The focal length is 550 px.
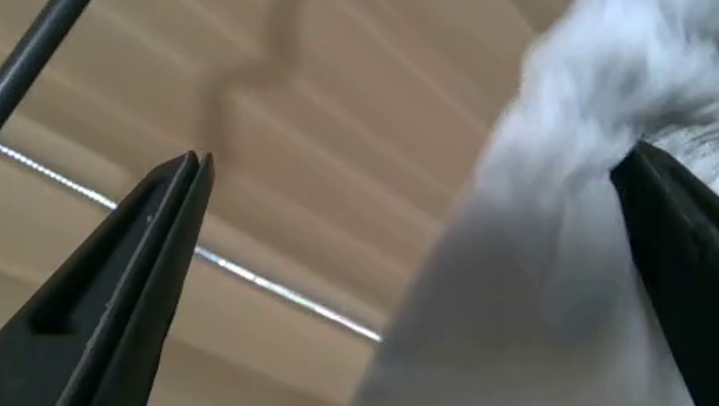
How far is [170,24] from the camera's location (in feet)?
2.01

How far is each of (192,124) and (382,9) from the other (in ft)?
1.03

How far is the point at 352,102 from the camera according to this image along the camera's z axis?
0.75 meters

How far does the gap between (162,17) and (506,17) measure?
53.8 centimetres

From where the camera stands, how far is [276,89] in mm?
688

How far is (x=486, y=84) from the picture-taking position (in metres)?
0.86

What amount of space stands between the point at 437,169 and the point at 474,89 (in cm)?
14.3

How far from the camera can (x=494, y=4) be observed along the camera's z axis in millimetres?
850

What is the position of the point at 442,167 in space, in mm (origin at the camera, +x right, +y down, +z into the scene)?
(130, -56, 837)

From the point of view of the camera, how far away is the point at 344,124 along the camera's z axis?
2.451ft

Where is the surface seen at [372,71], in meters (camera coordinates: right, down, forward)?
(0.019, -0.187, 0.756)

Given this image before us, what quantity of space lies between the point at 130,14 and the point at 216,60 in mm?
105

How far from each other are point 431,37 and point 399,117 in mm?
132

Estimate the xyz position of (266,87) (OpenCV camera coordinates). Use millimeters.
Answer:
(-118, -147, 682)

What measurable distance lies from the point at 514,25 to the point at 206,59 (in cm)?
51.2

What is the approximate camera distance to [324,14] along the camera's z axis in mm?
709

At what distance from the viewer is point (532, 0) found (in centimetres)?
88.9

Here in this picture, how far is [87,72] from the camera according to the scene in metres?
0.60
